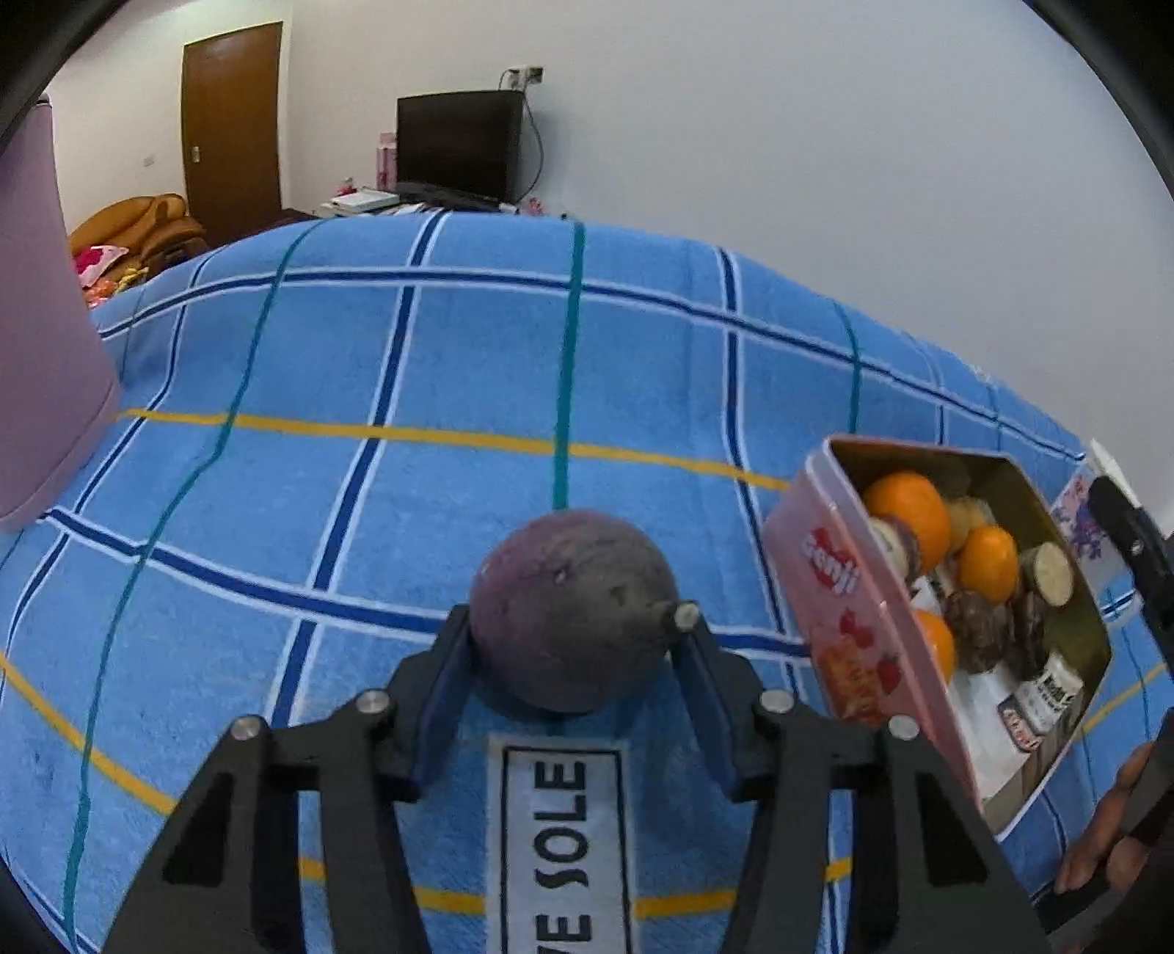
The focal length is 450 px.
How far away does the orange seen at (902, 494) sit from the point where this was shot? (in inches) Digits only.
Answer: 5.8
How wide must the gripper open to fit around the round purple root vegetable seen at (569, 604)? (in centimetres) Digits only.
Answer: 4.9
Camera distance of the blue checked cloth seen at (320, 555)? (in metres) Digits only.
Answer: 0.134
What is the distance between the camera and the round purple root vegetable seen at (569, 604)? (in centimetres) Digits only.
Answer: 9.1
